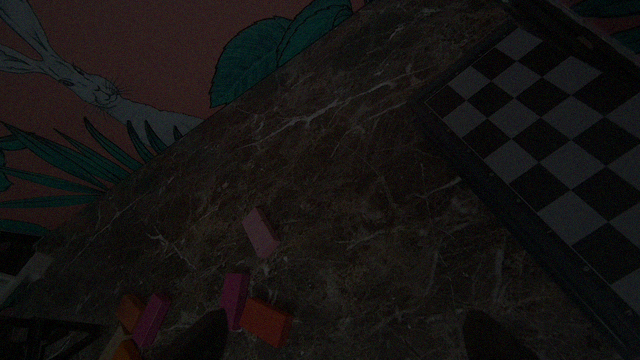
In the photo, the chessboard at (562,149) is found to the right of the gripper.
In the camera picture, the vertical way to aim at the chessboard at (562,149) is up.
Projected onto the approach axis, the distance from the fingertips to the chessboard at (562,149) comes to 120 mm.
